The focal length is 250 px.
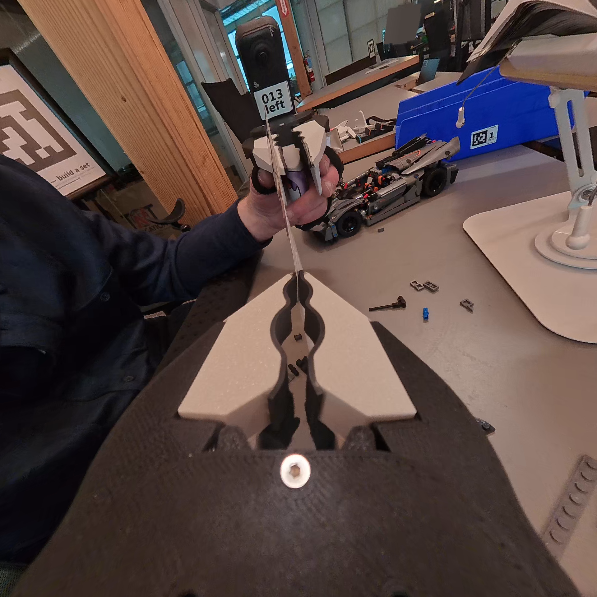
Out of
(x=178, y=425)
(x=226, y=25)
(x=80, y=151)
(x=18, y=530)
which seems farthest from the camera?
(x=226, y=25)

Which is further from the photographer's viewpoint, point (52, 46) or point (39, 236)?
point (52, 46)

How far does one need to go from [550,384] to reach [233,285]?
1.253ft

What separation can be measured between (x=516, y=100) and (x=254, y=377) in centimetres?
62.5

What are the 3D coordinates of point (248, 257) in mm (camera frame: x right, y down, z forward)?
(-93, -76, 467)

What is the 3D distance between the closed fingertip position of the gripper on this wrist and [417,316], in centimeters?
17.6

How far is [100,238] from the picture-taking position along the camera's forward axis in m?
0.381

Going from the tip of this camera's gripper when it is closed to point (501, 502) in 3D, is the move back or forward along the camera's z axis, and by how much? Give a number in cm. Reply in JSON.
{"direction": "back", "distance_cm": 10.4}

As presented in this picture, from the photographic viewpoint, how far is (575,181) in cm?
27.9

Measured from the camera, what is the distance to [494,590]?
37mm

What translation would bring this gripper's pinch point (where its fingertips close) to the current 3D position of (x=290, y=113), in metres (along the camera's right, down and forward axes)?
(-0.010, -0.206, 0.146)

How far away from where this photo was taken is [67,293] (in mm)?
315

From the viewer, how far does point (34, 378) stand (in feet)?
0.916

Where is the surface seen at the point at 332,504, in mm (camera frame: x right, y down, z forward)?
(6, 37, 45)

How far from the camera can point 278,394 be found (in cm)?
7.0

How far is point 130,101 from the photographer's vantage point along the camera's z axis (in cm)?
60.5

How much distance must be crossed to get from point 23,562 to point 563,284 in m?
0.649

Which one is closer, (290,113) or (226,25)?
(290,113)

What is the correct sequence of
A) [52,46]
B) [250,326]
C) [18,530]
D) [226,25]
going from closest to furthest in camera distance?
[250,326]
[18,530]
[52,46]
[226,25]

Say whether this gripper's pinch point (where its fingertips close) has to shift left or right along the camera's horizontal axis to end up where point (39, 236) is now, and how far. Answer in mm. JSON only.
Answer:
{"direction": "left", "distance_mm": 320}

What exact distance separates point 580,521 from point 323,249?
38.4 centimetres

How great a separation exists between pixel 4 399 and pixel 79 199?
0.663 meters

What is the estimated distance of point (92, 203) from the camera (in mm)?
2384

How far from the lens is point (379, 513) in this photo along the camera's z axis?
0.044 metres

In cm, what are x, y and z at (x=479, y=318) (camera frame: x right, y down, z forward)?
(17.6, 2.0, 24.4)

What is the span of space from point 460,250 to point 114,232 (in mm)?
509

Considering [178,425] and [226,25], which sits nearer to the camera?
[178,425]
